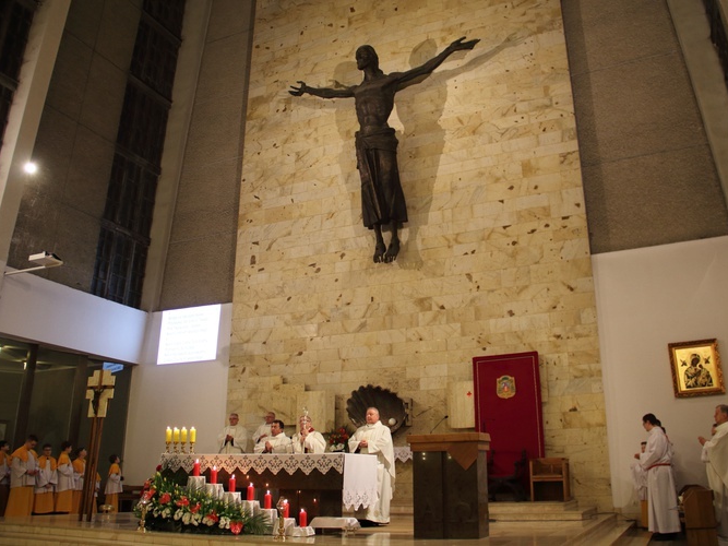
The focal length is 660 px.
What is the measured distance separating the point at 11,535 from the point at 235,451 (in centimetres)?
373

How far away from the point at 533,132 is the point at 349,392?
5082 mm

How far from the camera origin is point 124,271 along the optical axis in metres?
12.7

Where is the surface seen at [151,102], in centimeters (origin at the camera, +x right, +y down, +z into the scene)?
(-436, -350, 1366)

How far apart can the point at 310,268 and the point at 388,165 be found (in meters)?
2.28

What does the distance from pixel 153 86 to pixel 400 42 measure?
17.2ft

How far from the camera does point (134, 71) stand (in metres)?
13.3

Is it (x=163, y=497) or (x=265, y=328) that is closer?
(x=163, y=497)

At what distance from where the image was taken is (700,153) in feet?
31.0

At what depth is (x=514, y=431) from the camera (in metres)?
9.22

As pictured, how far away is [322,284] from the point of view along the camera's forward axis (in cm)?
1132

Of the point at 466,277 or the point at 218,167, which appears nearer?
the point at 466,277

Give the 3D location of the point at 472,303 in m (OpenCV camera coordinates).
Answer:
(1.66, 0.46, 10.12)

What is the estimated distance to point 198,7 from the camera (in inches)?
573

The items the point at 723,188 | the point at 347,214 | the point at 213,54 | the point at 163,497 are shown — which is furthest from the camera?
the point at 213,54

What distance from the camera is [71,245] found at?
38.1 ft

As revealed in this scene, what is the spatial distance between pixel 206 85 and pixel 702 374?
35.6 ft

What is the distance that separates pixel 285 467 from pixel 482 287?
15.1 ft

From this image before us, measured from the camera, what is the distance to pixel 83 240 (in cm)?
1185

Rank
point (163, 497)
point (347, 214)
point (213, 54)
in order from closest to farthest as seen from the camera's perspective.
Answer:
point (163, 497) → point (347, 214) → point (213, 54)

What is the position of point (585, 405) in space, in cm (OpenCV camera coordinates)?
(306, 183, 904)

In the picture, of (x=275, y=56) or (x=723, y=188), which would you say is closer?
(x=723, y=188)

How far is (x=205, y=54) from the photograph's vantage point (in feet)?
47.0
